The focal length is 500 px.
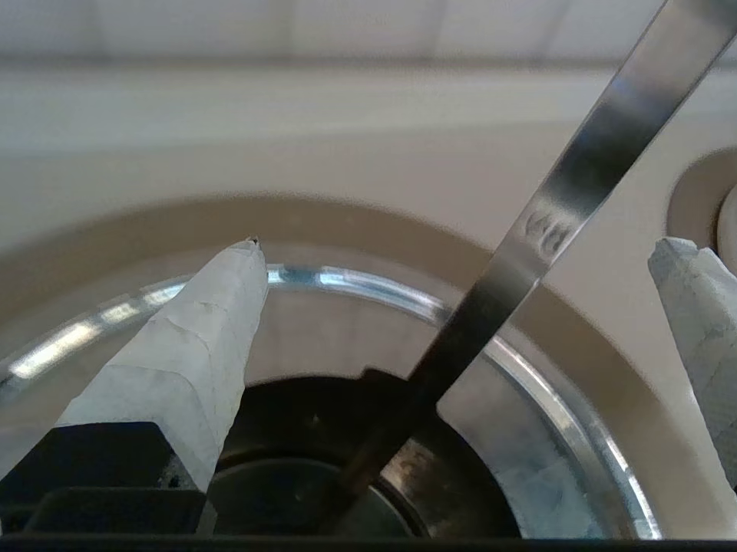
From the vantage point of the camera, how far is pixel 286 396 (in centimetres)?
18.5

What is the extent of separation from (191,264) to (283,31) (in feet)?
0.425

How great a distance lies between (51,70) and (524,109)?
248 millimetres

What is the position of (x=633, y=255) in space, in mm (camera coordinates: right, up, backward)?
(144, 11, -258)

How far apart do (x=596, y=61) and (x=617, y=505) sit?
10.96 inches

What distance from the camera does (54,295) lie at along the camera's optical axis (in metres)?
0.189

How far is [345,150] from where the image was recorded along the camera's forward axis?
27.0cm

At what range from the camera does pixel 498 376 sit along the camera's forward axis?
20.7 centimetres

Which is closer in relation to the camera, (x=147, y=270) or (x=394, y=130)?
(x=147, y=270)

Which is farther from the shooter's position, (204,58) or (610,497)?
(204,58)

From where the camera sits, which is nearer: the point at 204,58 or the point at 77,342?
the point at 77,342

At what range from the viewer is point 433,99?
0.283 meters

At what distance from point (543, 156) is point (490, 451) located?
18.5cm

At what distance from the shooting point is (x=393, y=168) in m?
0.268

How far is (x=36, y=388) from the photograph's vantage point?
0.560 ft

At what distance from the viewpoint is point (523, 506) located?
0.577 ft

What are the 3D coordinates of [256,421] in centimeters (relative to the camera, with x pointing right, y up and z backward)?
(-3.9, -5.2, -18.0)

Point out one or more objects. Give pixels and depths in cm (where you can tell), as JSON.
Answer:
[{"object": "handle", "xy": [585, 168]}, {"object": "black knob", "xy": [292, 438], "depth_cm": 17.8}]
